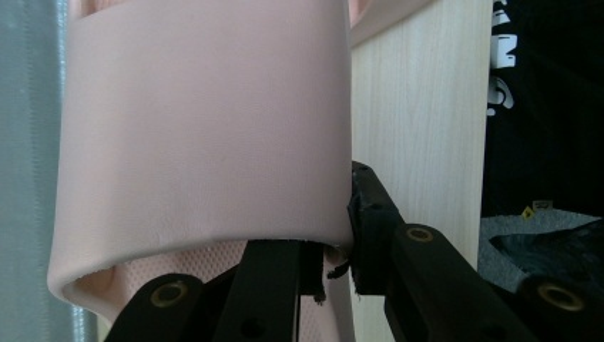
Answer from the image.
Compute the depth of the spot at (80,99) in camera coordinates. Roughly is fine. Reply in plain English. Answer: The photo places the spot at (80,99) at a depth of 0.09 meters.
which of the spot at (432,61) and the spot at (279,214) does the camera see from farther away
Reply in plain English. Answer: Of the two, the spot at (432,61) and the spot at (279,214), the farther is the spot at (432,61).
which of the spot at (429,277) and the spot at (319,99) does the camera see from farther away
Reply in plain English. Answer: Between the spot at (429,277) and the spot at (319,99), the greater distance from the camera belongs to the spot at (319,99).
